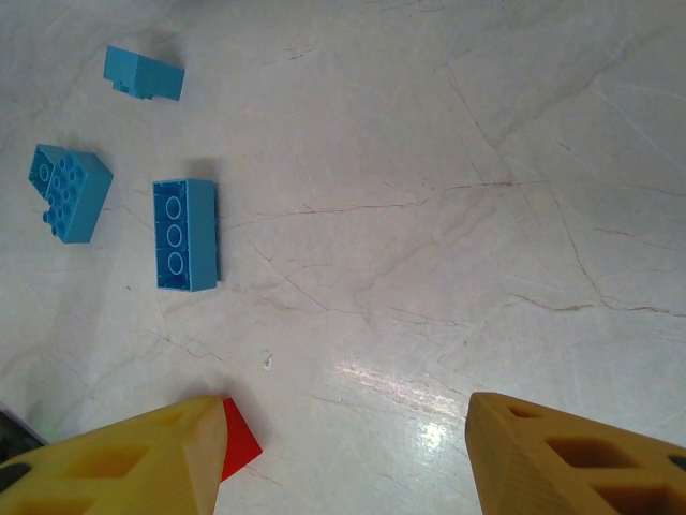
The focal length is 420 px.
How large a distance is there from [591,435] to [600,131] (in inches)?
4.82

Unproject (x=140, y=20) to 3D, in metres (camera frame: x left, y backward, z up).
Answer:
(0.132, -0.279, 0.159)

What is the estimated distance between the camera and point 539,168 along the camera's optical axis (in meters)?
0.16

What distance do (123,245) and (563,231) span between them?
285 mm

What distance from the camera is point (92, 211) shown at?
31.5cm

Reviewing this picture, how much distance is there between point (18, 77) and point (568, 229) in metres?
0.45

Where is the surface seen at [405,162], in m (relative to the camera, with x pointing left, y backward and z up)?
(-0.031, -0.190, 0.044)

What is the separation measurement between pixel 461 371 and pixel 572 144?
102 mm

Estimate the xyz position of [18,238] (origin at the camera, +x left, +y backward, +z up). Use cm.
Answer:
(30.3, -39.6, 1.9)

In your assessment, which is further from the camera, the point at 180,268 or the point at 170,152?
the point at 170,152

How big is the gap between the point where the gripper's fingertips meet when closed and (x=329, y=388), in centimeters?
13.3

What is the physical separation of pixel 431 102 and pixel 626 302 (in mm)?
110

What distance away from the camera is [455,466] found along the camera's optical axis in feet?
0.62

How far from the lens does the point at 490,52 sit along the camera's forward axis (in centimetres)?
16.8

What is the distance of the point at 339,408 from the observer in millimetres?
219

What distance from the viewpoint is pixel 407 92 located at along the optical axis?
0.615ft

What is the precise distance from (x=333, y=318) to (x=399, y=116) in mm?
103

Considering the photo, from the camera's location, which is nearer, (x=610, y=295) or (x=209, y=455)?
(x=209, y=455)

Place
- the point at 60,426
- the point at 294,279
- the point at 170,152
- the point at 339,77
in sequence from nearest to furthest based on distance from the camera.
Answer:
the point at 339,77 < the point at 294,279 < the point at 170,152 < the point at 60,426

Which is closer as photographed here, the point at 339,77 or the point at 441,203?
the point at 441,203

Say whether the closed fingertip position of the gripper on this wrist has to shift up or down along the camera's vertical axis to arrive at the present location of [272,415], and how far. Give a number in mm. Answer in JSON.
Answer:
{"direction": "down", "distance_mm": 56}

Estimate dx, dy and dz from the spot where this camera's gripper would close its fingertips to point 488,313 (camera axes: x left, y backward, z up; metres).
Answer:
(-0.062, -0.084, 0.012)

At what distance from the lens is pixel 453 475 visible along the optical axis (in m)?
0.19

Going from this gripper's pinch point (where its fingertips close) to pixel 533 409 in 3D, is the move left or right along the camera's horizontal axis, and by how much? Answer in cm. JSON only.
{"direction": "right", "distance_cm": 3.6}

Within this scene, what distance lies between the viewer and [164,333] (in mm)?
290

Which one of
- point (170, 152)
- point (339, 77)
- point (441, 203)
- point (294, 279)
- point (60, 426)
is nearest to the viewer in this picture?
point (441, 203)

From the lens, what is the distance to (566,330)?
0.16 meters
